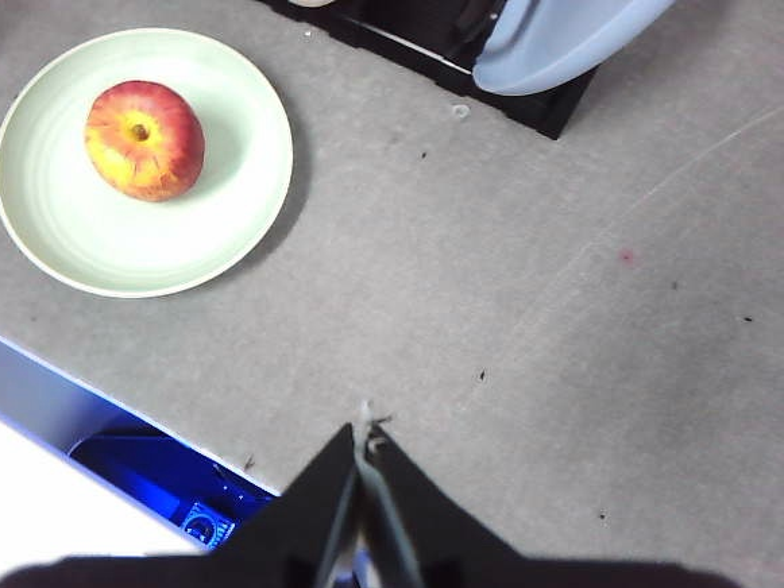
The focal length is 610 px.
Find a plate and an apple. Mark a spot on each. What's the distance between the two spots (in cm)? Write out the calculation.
Plate: pixel (111, 243), depth ≈ 41.2 cm
Apple: pixel (143, 131), depth ≈ 37.4 cm
Difference across the image ≈ 7.3 cm
Depth difference = 41.2 - 37.4 = 3.8 cm
Total distance = sqrt(difference across the image^2 + depth difference^2) = sqrt(7.3^2 + 3.8^2) = 8.2 cm
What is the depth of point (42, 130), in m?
0.42
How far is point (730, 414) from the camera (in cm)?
40.2
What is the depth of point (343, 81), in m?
0.46
